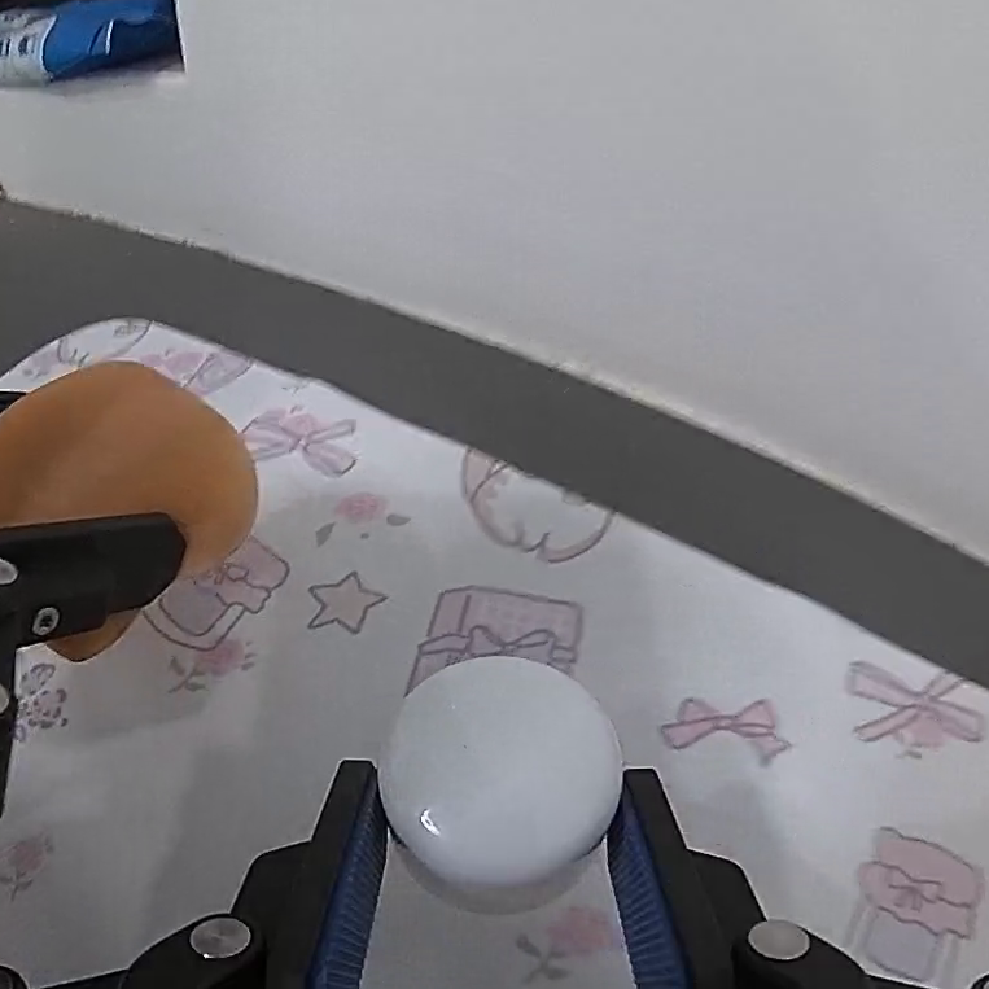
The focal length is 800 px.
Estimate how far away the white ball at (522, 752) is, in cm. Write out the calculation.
Physical span: about 3.2 cm
Endpoints: (416, 859), (584, 691)
Apparent span = sqrt((584 - 416)^2 + (859 - 691)^2) = 238 px
Depth = focal length * physical span / apparent span = 800 * 3.2 / 238 = 10.8 cm
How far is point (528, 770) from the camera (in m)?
0.102
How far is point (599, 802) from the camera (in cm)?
10.1
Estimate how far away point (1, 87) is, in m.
0.303
